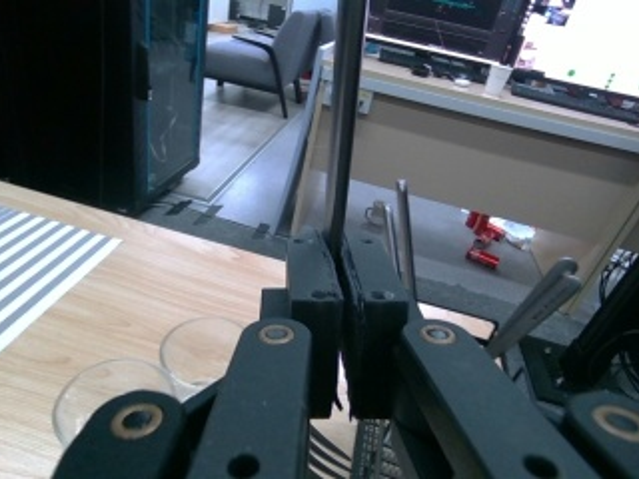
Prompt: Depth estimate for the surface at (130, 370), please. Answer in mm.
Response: 297 mm

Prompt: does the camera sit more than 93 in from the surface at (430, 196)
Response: No

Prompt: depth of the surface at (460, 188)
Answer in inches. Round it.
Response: 66 in

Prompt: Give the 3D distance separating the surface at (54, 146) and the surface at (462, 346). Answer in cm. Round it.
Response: 169 cm

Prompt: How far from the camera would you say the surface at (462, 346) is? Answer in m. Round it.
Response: 0.07 m

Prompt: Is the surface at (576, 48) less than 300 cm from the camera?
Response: Yes

